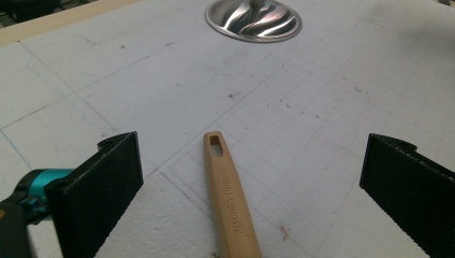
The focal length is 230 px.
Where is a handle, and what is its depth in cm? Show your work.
Location: (233, 217)
Edge pixels: (211, 199), (243, 193)
Size in the image = √((243 - 211)² + (199 - 193)²) = 33 px
Actual size ≈ 2.2 cm
Distance from the camera = focal length × actual size / size in the image = 230 × 2.2 / 33 = 15.3 cm
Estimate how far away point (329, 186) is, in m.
0.18
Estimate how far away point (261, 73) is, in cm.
26.8
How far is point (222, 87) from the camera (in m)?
0.25
